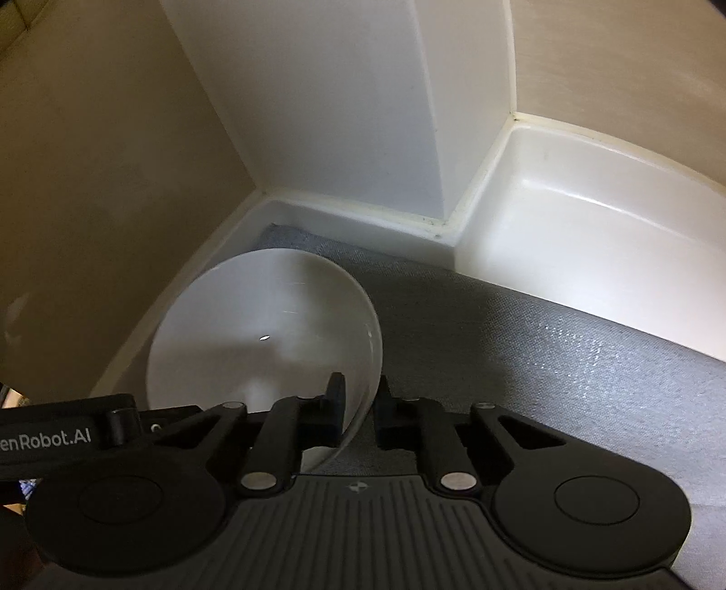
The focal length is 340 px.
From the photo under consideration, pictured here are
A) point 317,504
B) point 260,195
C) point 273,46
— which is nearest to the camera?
point 317,504

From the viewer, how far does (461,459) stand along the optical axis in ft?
0.211

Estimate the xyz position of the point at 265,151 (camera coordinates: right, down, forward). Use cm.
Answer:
(-6.6, -10.3, 20.2)

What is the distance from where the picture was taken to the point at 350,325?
5.80 inches

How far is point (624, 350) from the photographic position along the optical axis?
0.463 feet

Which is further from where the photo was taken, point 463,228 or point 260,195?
point 260,195

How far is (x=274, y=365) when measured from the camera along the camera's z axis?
17.2 cm

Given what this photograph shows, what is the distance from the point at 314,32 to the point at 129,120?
12.3cm

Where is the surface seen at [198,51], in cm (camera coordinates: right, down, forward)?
(-10.2, -15.6, 14.5)

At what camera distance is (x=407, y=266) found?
199mm

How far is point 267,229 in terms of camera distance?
0.250m

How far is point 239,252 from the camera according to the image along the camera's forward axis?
0.784ft

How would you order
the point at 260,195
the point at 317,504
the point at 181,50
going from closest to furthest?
the point at 317,504, the point at 181,50, the point at 260,195

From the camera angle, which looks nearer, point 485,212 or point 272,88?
point 272,88

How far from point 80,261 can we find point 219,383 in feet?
0.387

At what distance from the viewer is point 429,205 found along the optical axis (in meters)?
0.169

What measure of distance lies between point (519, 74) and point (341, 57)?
0.499 feet

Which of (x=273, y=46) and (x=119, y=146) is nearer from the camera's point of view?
(x=273, y=46)

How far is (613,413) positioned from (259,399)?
0.186 m

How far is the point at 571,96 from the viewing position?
17.5 centimetres

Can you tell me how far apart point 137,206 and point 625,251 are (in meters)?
0.330

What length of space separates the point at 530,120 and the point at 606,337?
0.169 meters

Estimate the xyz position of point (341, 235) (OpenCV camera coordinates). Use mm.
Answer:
(-15, -46, 219)
